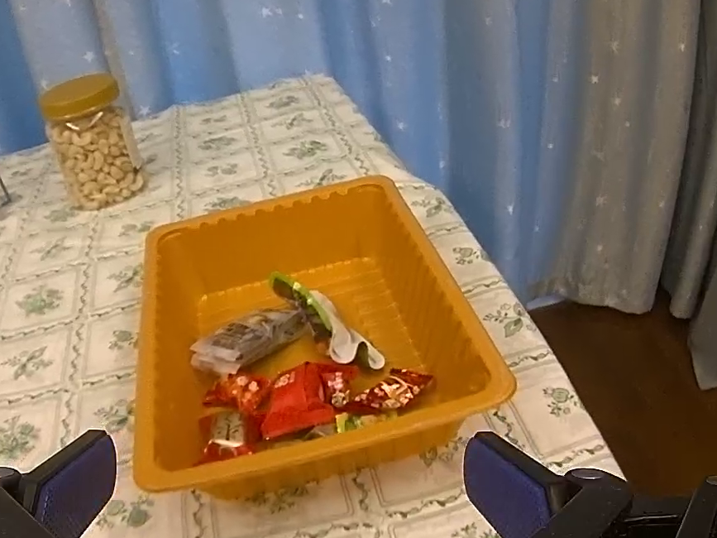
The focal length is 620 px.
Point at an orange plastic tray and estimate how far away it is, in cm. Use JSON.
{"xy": [349, 239], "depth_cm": 53.8}
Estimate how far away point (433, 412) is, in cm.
32.0
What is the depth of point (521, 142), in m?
1.07
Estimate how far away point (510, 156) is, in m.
1.07
